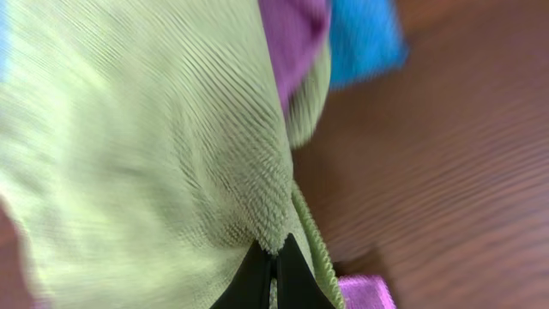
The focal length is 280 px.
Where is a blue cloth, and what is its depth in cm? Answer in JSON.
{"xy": [366, 42], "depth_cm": 17.8}
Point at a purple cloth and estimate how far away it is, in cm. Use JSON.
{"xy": [296, 18], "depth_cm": 16.8}
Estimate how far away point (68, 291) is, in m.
0.185
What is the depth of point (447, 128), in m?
0.171
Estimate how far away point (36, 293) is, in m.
0.191
